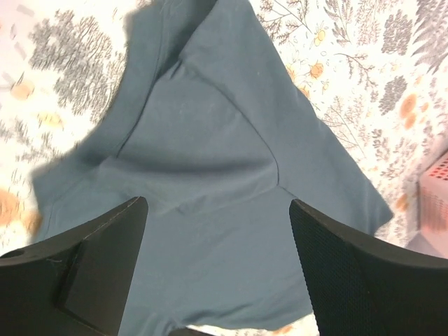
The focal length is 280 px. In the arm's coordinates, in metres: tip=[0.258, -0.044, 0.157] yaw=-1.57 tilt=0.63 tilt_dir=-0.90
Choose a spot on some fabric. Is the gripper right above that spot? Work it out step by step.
Fabric: at (217, 143)
Where the gripper would land: (142, 125)
Gap right in the image: about 0.080 m
Gap up in the image: about -0.035 m
Image right, in the arm's axes = (cos(yaw), sin(yaw)) = (cos(-1.57), sin(-1.57)) = (0.001, -1.000)
Image up, in the arm's axes = (-sin(yaw), cos(yaw)) = (1.000, 0.001)
Move = gap right * image right + gap up * image up = 0.080 * (0.001, -1.000) + (-0.035) * (1.000, 0.001) = (-0.035, -0.080) m
Target = tip + move = (0.258, -0.044) + (-0.035, -0.080) = (0.223, -0.124) m
Length of the move = sqrt((-0.035)^2 + (-0.080)^2) = 0.087 m
Lined up (within 0.02 m)? 0.087 >= 0.02, so no
